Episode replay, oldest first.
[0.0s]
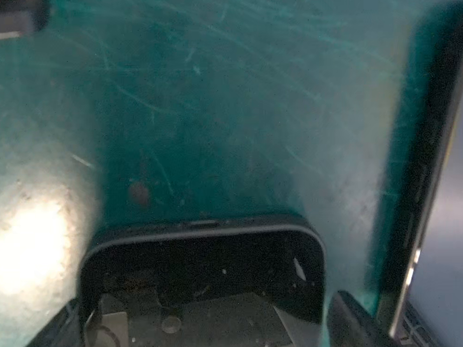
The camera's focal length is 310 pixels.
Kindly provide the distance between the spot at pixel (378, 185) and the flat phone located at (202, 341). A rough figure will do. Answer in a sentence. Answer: The straight-line distance between the spot at pixel (378, 185) and the flat phone located at (202, 341) is 7 cm.
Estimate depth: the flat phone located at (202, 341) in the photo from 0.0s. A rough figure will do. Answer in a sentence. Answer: The z-distance from the camera to the flat phone located at (202, 341) in the photo from 0.0s is 9 cm.
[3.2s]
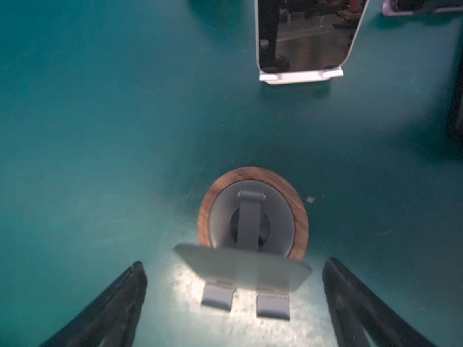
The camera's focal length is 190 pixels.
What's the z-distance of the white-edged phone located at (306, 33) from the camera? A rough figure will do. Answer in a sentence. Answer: The z-distance from the camera to the white-edged phone located at (306, 33) is 14 cm.
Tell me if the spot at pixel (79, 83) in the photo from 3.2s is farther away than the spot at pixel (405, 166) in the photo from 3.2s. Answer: yes
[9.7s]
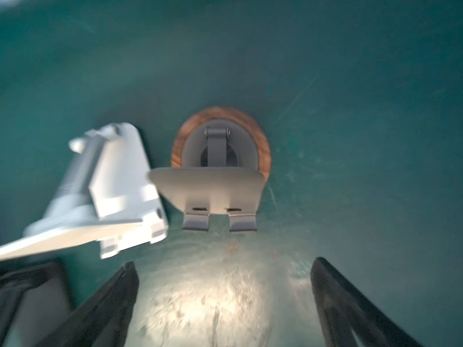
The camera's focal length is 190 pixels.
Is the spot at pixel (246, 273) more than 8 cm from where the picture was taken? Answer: yes
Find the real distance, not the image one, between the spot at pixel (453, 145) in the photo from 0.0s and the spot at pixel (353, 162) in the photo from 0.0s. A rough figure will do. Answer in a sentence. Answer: The real-world distance between the spot at pixel (453, 145) in the photo from 0.0s and the spot at pixel (353, 162) in the photo from 0.0s is approximately 3 cm.
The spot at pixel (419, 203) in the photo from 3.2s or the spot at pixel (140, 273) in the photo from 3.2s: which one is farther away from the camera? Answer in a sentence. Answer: Comparing the spot at pixel (140, 273) in the photo from 3.2s and the spot at pixel (419, 203) in the photo from 3.2s, the more distant object is the spot at pixel (419, 203) in the photo from 3.2s.
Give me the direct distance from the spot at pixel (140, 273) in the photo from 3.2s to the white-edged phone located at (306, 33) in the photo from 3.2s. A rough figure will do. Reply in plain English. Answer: Straight-line distance, the spot at pixel (140, 273) in the photo from 3.2s to the white-edged phone located at (306, 33) in the photo from 3.2s: 18 cm.
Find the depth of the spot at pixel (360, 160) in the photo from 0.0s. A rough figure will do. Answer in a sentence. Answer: The range from the camera to the spot at pixel (360, 160) in the photo from 0.0s is 10 cm.
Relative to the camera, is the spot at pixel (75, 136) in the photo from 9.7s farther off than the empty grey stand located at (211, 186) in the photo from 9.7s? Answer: yes
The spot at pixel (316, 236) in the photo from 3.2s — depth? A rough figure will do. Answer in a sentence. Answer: Measured from the camera, the spot at pixel (316, 236) in the photo from 3.2s is 17 cm away.
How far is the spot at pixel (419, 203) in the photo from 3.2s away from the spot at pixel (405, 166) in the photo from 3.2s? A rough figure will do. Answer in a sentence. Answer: The 3D distance between the spot at pixel (419, 203) in the photo from 3.2s and the spot at pixel (405, 166) in the photo from 3.2s comes to 3 cm.
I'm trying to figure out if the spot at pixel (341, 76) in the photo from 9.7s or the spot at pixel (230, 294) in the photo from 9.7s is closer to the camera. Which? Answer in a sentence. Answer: Of the spot at pixel (341, 76) in the photo from 9.7s and the spot at pixel (230, 294) in the photo from 9.7s, the one in front from the camera's view is the spot at pixel (341, 76) in the photo from 9.7s.
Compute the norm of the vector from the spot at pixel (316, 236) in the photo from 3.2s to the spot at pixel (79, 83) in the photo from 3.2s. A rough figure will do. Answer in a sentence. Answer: The segment joining the spot at pixel (316, 236) in the photo from 3.2s and the spot at pixel (79, 83) in the photo from 3.2s has a length of 30 cm.
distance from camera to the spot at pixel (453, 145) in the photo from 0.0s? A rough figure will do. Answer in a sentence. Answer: The distance between the lens and the spot at pixel (453, 145) in the photo from 0.0s is 9 cm.
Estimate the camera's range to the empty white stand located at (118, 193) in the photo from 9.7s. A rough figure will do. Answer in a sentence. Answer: The camera is separated from the empty white stand located at (118, 193) in the photo from 9.7s by 19 cm.
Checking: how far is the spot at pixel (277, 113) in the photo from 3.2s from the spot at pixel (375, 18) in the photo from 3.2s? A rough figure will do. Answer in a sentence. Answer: In the real scene, the spot at pixel (277, 113) in the photo from 3.2s and the spot at pixel (375, 18) in the photo from 3.2s are separated by 12 cm, point to point.
